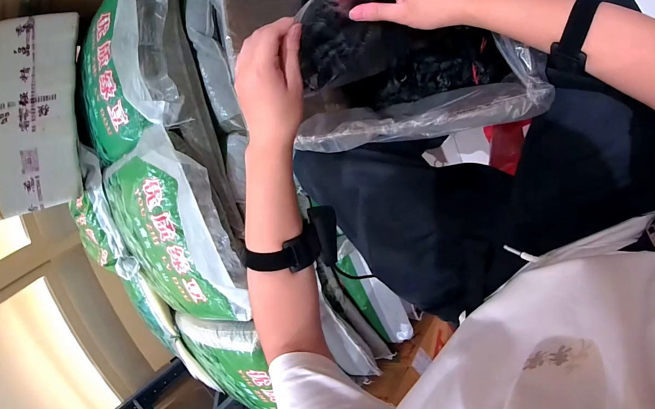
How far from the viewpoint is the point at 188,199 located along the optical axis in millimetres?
548

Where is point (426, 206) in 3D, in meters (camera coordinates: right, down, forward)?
(0.140, 0.004, 0.464)

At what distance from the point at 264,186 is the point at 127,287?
107.2 centimetres

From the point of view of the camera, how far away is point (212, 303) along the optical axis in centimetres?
59.9

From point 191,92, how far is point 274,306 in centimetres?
47.0

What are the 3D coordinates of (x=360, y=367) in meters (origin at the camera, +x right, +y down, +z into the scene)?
(0.070, 0.430, 0.808)

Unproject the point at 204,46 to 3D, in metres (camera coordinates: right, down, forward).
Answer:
(-0.280, -0.329, 0.629)

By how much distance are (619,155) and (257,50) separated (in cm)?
38.9

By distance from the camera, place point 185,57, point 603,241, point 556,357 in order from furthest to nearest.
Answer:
point 185,57 > point 603,241 > point 556,357

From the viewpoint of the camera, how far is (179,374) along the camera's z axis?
1.322 m

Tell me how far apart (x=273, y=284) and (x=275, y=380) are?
108 millimetres

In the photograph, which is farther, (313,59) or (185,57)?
(185,57)

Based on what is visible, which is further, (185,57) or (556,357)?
(185,57)

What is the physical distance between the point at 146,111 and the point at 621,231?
740mm

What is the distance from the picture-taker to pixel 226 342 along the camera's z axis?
2.137 feet

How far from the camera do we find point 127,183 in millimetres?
633

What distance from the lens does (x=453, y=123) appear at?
34.7cm

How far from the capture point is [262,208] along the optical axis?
0.342 meters

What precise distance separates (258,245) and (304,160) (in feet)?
0.819

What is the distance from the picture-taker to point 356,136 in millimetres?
443

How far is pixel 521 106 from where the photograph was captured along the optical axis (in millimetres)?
296

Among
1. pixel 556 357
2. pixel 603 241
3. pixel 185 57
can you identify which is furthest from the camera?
pixel 185 57
